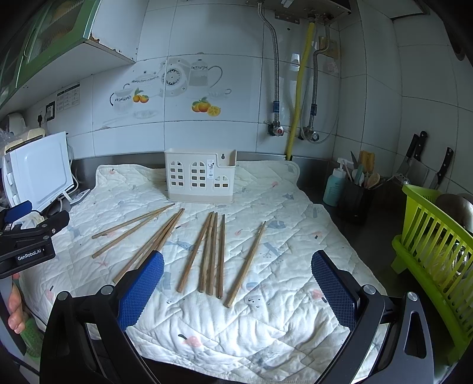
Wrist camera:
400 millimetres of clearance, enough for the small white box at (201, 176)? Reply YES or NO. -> YES
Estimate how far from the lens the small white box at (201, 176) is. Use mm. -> 478 millimetres
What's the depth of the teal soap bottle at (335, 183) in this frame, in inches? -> 20.7 inches
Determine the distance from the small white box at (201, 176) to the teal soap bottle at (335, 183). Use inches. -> 16.5 inches
